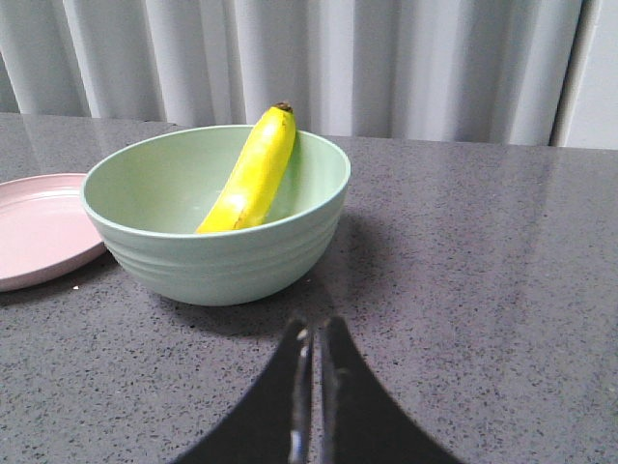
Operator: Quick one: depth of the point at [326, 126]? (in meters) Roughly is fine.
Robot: 0.71
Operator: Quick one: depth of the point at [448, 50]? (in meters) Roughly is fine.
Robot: 0.60
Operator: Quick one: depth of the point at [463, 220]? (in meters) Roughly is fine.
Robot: 0.46
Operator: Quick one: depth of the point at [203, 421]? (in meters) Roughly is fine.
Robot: 0.27
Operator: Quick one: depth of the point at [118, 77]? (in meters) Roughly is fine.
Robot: 0.75
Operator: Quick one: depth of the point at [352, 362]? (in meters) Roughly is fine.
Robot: 0.09
